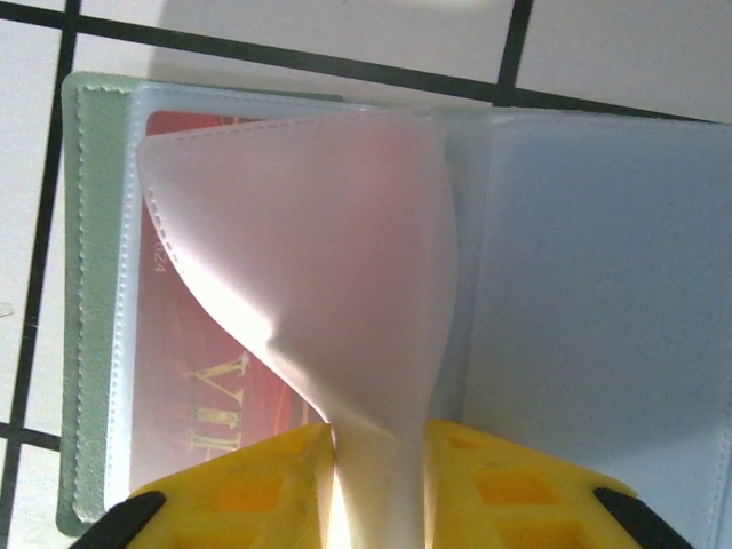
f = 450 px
From this vantage point, how far off is pixel (x=629, y=154) in m? Leave out the unit.

0.092

the depth at pixel (x=52, y=515) in m? Leave out the unit.

0.112

Would you say the frosted inner leaf at (x=333, y=253) lies more than 0.05 m from where the camera is? Answer yes or no.

yes

Would the card holder at (x=90, y=285) be more than 0.2 m from the camera in this shot? Answer yes or no.

no

